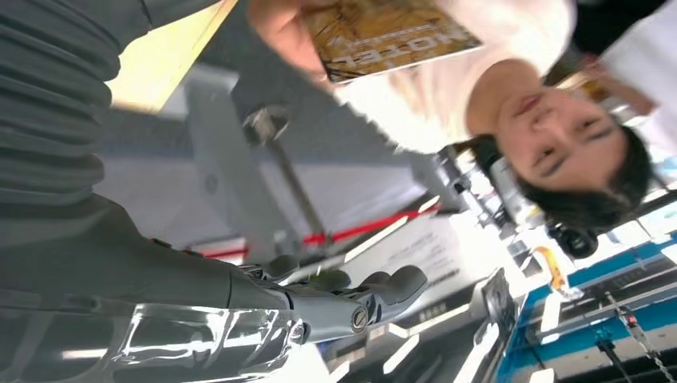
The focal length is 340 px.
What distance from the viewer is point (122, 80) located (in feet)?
1.782

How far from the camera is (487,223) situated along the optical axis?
1.990m

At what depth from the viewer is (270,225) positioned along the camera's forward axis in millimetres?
1454

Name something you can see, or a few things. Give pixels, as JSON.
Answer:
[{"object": "gold-brown hotel key card", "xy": [384, 32]}]
